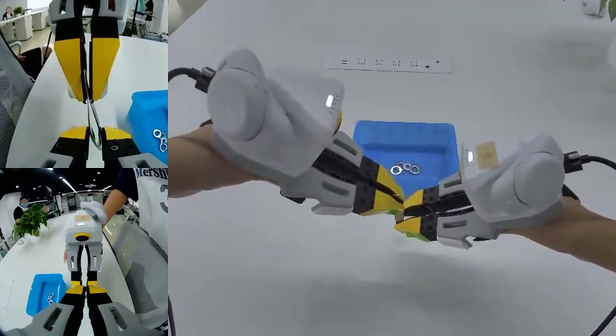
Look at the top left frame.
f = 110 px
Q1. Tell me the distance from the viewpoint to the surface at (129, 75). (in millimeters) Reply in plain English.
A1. 320 mm from the camera.

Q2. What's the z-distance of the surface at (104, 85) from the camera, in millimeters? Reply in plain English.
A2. Around 83 mm.

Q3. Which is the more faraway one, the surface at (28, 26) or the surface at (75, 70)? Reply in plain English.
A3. Looks like the surface at (28, 26).

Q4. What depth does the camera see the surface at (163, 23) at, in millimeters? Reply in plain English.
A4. Roughly 2902 mm.

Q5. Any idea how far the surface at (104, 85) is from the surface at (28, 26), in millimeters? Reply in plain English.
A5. I get 3532 mm.

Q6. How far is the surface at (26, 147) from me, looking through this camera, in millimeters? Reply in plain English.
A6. It's about 157 mm away.

